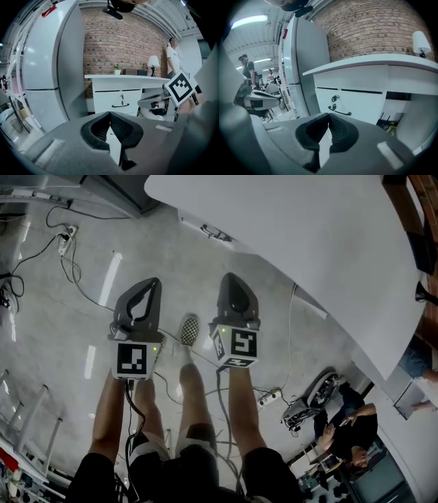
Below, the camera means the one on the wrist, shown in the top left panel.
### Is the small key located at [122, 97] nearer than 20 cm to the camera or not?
no

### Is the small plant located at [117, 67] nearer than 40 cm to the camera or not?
no

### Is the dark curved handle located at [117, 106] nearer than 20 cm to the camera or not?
no

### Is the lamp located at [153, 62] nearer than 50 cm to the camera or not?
no

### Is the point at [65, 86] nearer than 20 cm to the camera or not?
no

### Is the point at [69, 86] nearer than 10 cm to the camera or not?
no

